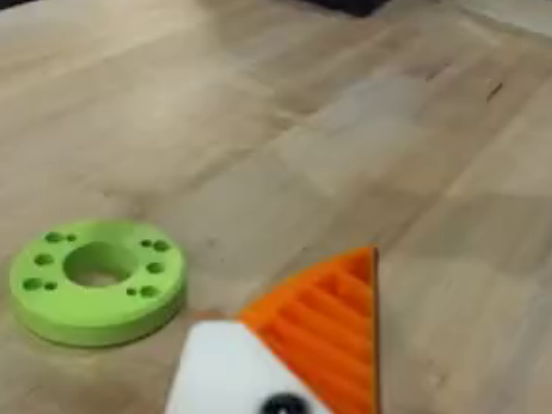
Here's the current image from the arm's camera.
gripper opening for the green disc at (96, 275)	85 millimetres
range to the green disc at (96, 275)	390 millimetres
